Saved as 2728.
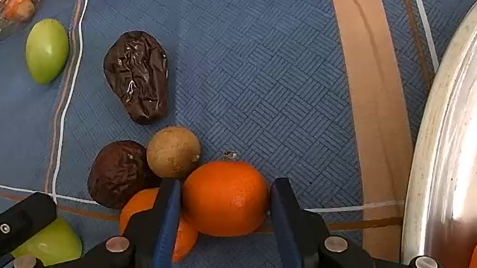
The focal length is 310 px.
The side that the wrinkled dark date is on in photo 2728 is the left.
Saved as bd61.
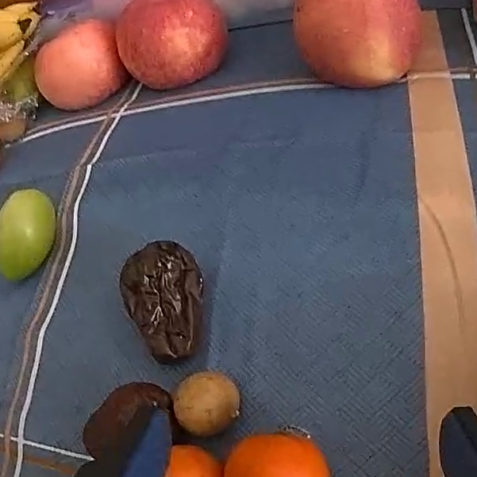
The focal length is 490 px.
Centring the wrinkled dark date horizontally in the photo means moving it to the right.
